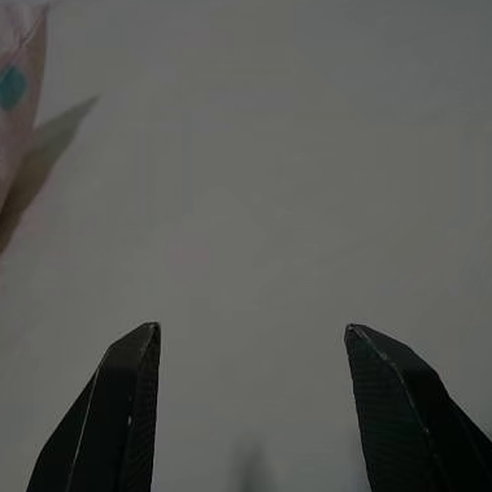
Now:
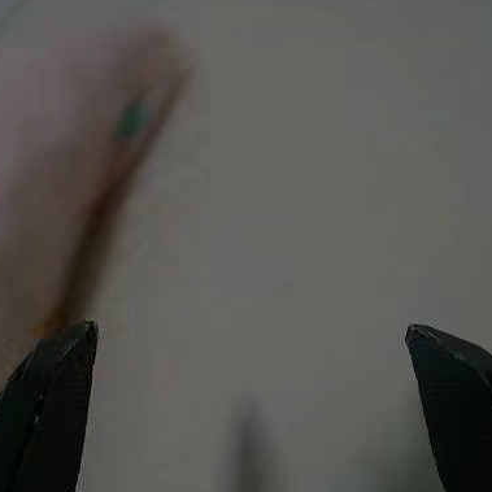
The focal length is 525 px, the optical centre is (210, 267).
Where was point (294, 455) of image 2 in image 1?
[238, 380]
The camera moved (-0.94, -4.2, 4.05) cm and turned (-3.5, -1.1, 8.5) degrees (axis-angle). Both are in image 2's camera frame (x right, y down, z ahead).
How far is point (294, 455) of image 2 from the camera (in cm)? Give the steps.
Same point in image 1: (238, 380)
Lens distortion: small
Without the rotation = (238, 380) rotated by (3.5, 1.1, -8.5) degrees = (262, 341)
Disparity in y = 341 − 455 = -114 px
Pixels from centre = 341 − 267 = 74 px
Depth = (focal length × move down − pixels from centre × move ahead) / disparity = (525 × (-4.2) − 74 × 4.05) / (-114) = (-2205 − 299.7) / (-114) = -2504.7 / (-114) = 22.0 cm
